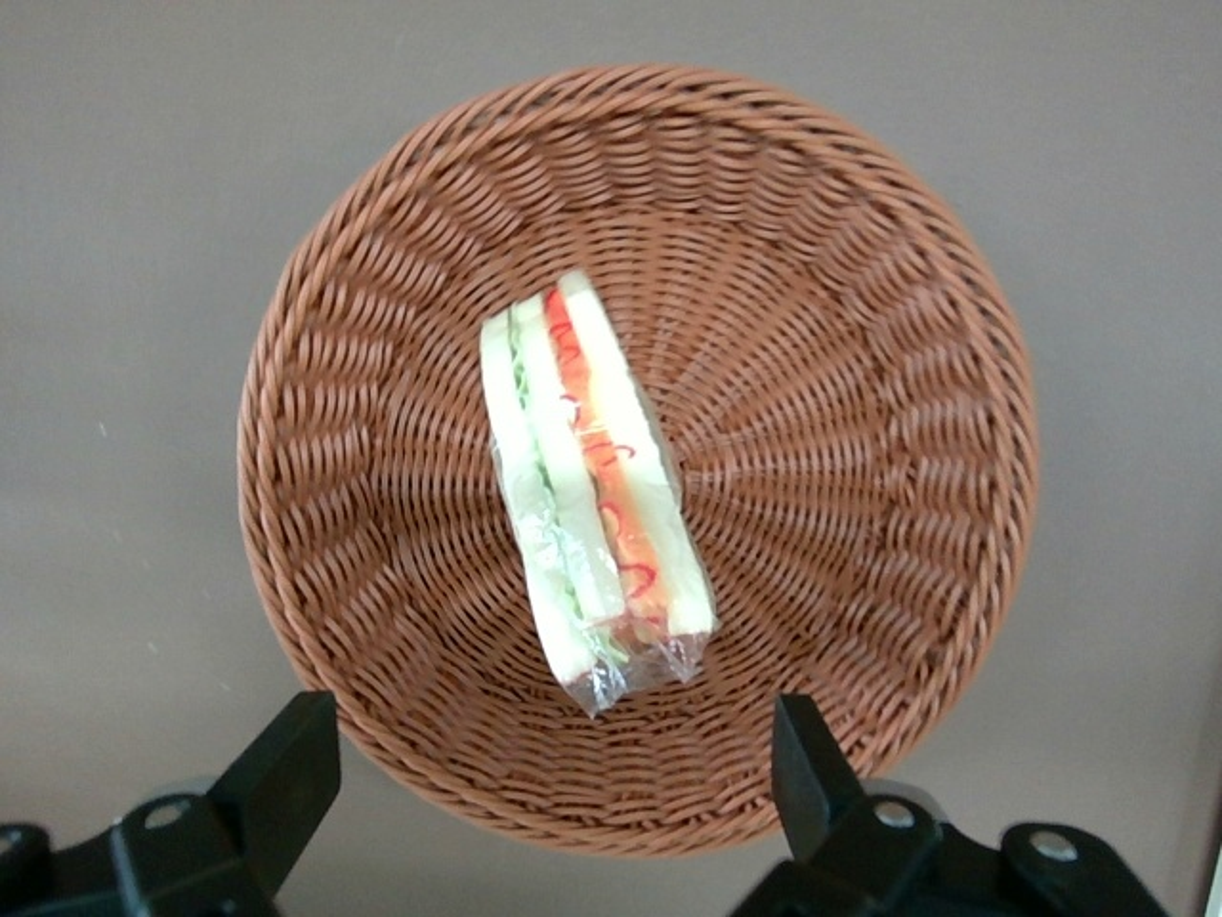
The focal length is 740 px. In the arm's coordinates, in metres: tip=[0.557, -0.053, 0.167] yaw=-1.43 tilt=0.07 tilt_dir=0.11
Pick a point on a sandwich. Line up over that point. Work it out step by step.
Sandwich: at (590, 507)
Going straight down, the gripper lands at: (570, 649)
Gap right in the image ≈ 0.005 m
Gap up in the image ≈ 0.036 m
Image right, in the arm's axes = (cos(yaw), sin(yaw)) = (cos(-1.43), sin(-1.43)) = (0.140, -0.990)
Image up, in the arm's axes = (-sin(yaw), cos(yaw)) = (0.990, 0.140)
Move = gap right × image right + gap up × image up = 0.005 × (0.140, -0.990) + 0.036 × (0.990, 0.140) = (0.036, 0.000) m
Goal = tip + move = (0.557, -0.053) + (0.036, 0.000) = (0.593, -0.053) m
Distance to move = √(0.036² + 0.000²) = 0.036 m
Lined up before moving (within 0.02 m)? 0.036 ≥ 0.02, so no
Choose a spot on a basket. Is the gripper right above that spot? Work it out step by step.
Basket: at (860, 285)
Going straight down, the gripper lands at: (570, 649)
Gap right in the image ≈ 0.110 m
Gap up in the image ≈ 0.112 m
Image right, in the arm's axes = (cos(yaw), sin(yaw)) = (cos(-1.43), sin(-1.43)) = (0.140, -0.990)
Image up, in the arm's axes = (-sin(yaw), cos(yaw)) = (0.990, 0.140)
Move = gap right × image right + gap up × image up = 0.110 × (0.140, -0.990) + 0.112 × (0.990, 0.140) = (0.126, -0.093) m
Goal = tip + move = (0.557, -0.053) + (0.126, -0.093) = (0.683, -0.146) m
Distance to move = √(0.126² + (-0.093)²) = 0.157 m
Lined up (within 0.02 m)? 0.157 ≥ 0.02, so no
